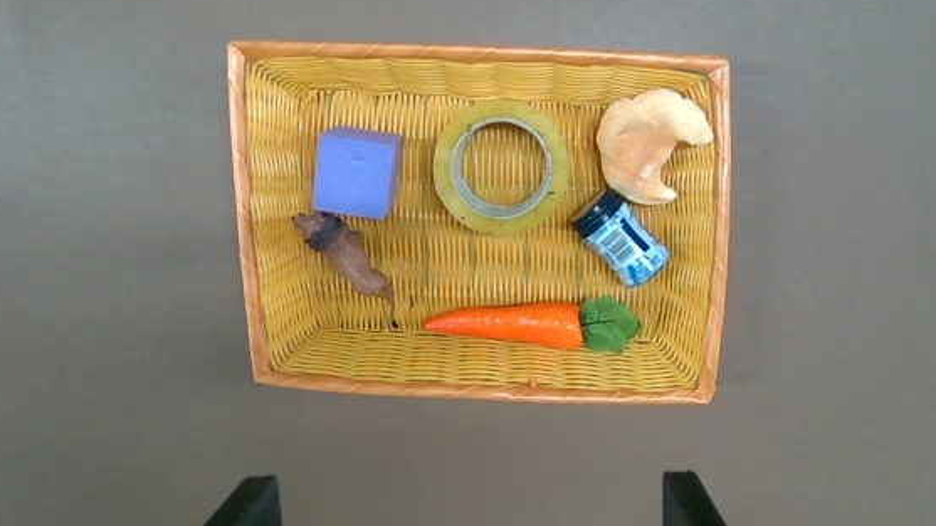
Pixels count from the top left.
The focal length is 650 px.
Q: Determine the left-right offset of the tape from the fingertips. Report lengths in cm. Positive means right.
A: 0.1
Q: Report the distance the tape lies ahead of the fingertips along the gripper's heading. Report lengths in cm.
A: 38.2
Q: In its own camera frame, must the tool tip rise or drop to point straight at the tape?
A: up
